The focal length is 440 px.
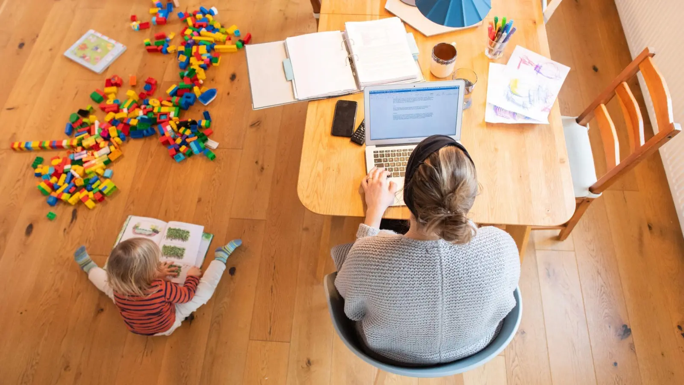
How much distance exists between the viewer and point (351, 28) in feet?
5.08

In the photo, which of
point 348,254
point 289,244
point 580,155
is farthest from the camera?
point 289,244

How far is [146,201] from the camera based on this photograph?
216 centimetres

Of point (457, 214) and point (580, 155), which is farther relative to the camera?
point (580, 155)

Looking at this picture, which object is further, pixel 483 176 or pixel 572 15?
pixel 572 15

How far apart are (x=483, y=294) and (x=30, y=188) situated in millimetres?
2246

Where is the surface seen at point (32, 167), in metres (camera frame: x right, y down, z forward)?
(-1.58, -0.13, 2.24)

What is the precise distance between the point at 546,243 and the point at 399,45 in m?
1.15

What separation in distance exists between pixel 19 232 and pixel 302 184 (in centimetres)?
163

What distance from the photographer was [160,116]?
91.3 inches

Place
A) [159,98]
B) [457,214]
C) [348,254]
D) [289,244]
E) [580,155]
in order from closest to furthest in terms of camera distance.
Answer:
[457,214]
[348,254]
[580,155]
[289,244]
[159,98]

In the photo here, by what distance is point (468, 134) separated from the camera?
54.5 inches

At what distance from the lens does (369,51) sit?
1506mm

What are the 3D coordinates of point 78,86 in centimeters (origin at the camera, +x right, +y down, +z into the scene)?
(-149, -60, 247)

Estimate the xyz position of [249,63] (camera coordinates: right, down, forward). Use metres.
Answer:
(-0.33, -0.46, 1.55)

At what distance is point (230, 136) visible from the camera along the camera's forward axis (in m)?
2.30

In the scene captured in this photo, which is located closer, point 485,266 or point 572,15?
point 485,266

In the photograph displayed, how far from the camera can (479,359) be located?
108 cm

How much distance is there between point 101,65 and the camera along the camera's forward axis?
2514 millimetres

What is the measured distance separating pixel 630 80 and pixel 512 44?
1.33 meters

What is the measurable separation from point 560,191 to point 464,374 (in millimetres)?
890

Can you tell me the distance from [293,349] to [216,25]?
1883 millimetres

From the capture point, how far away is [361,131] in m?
1.37
